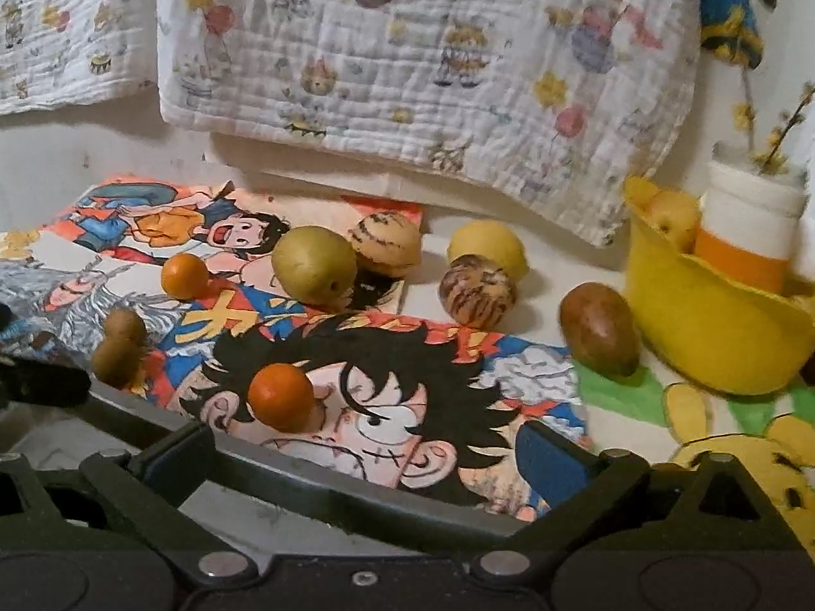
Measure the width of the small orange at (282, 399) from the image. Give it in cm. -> Roughly 3.4 cm.
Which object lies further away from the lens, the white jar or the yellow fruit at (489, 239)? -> The yellow fruit.
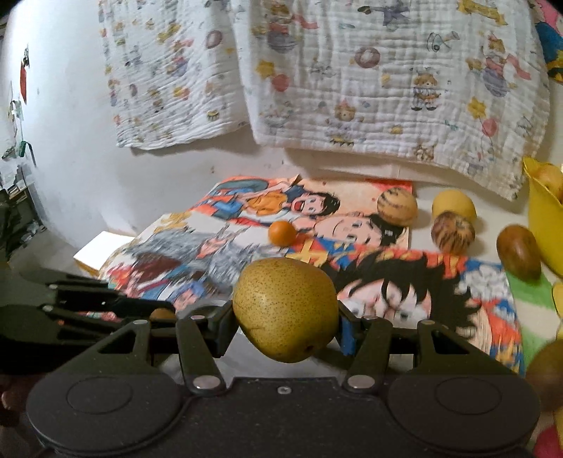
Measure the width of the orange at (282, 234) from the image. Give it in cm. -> Roughly 3.5 cm.
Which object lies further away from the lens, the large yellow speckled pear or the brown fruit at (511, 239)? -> The brown fruit.
